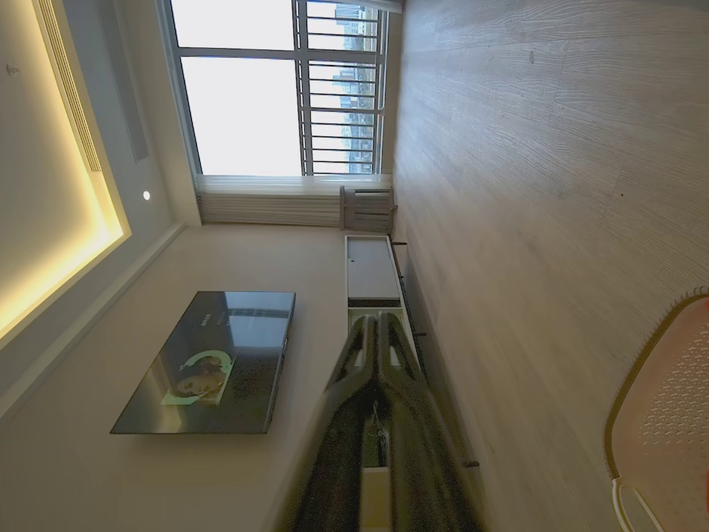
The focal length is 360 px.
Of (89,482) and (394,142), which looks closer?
(89,482)

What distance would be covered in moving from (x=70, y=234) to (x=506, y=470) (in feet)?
11.603

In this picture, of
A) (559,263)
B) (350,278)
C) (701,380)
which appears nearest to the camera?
(701,380)

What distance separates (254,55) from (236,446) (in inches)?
146.42

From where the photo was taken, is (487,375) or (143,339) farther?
(143,339)

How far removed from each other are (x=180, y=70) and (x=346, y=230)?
2.441 meters

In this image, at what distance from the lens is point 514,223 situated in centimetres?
108.3

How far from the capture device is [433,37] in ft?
6.731

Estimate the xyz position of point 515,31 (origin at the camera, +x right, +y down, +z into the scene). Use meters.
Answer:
(0.480, -0.698, 1.044)

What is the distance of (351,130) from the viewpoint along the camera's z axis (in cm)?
399.6

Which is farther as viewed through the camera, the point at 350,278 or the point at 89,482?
the point at 350,278

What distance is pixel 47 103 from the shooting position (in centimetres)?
291.6

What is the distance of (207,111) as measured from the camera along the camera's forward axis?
4135mm

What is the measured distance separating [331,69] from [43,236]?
295.2 cm

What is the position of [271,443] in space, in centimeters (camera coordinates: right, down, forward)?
(-40.9, 88.1, 182.6)

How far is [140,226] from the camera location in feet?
12.451

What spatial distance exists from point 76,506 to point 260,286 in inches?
69.59

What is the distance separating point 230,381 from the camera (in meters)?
2.064

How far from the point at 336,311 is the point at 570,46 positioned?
2.197 meters

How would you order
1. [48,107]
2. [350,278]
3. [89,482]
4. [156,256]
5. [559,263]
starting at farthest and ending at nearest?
[156,256], [48,107], [350,278], [89,482], [559,263]

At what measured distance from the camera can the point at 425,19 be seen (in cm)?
223.8

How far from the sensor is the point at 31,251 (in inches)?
106.89

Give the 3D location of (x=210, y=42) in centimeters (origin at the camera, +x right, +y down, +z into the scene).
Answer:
(-151.0, -234.4, 385.2)
